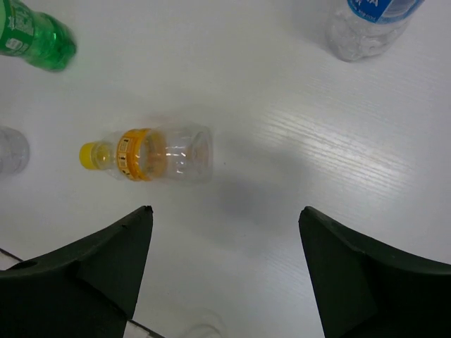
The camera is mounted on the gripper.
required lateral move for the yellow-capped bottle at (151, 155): left
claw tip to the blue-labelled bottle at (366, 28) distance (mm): 190
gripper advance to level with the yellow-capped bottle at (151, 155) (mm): 125
